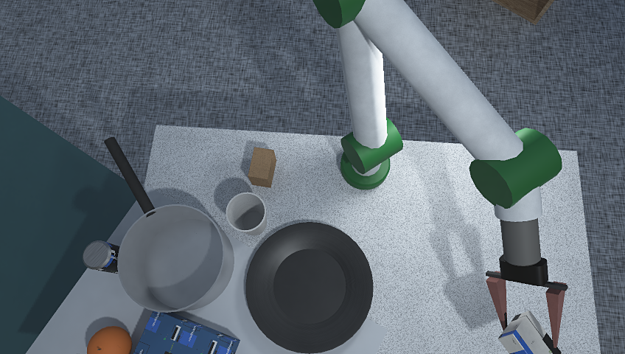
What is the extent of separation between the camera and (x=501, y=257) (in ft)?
2.189

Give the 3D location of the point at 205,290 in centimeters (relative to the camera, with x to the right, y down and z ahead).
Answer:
(-22.2, 23.4, 88.8)

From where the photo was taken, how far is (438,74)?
550 millimetres

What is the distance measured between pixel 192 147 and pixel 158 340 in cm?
41.7

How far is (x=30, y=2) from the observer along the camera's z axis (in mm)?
2144

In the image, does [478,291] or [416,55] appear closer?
[416,55]

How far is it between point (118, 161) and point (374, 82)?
1.696 feet

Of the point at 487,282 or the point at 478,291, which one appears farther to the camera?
the point at 478,291

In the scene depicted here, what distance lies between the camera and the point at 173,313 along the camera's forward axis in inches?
34.06

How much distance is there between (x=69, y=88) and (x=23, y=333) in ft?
4.248

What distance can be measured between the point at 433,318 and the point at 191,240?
53.0 centimetres

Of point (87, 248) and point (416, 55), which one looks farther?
point (87, 248)

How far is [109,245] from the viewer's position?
2.609 ft

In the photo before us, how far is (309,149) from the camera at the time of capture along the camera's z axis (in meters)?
0.984

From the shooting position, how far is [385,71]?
2002mm

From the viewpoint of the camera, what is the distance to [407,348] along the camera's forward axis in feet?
2.806

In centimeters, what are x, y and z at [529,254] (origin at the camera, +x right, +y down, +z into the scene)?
(31.4, 11.2, 62.1)
